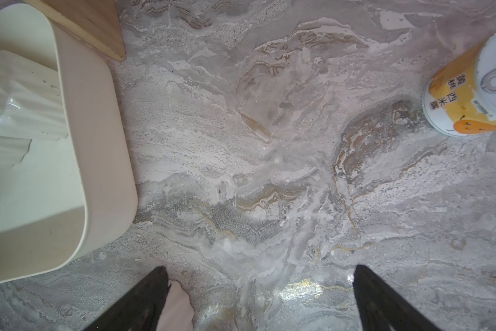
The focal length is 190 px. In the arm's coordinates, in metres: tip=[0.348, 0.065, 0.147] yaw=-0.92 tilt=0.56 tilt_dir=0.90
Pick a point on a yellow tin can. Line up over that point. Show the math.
Yellow tin can: pixel (463, 98)
Going straight down, the gripper lands at: (276, 223)
Error right in the picture ≈ 0.161 m
Error up in the picture ≈ 0.112 m
Picture right, in the arm's axes = (cos(yaw), sin(yaw)) = (cos(-0.92), sin(-0.92)) = (0.606, -0.796)
Picture up, in the arm's axes = (-sin(yaw), cos(yaw)) = (0.796, 0.606)
Move = error right × picture right + error up × picture up = 0.161 × (0.606, -0.796) + 0.112 × (0.796, 0.606) = (0.187, -0.060) m
New position = tip + move = (0.348, 0.065) + (0.187, -0.060) = (0.535, 0.005) m
Length of the move = √(0.187² + (-0.060)²) = 0.196 m
Lined up to begin with (within 0.02 m)? 0.196 ≥ 0.02, so no
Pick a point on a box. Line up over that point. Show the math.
Box: pixel (102, 148)
Going straight down, the gripper lands at: (276, 223)
Error right in the picture ≈ -0.187 m
Error up in the picture ≈ 0.078 m
Picture right, in the arm's axes = (cos(yaw), sin(yaw)) = (cos(-0.92), sin(-0.92)) = (0.606, -0.796)
Picture up, in the arm's axes = (-sin(yaw), cos(yaw)) = (0.796, 0.606)
Move = error right × picture right + error up × picture up = -0.187 × (0.606, -0.796) + 0.078 × (0.796, 0.606) = (-0.051, 0.196) m
New position = tip + move = (0.348, 0.065) + (-0.051, 0.196) = (0.297, 0.261) m
Length of the move = √((-0.051)² + 0.196²) = 0.203 m
Lined up to begin with (within 0.02 m)? 0.203 ≥ 0.02, so no
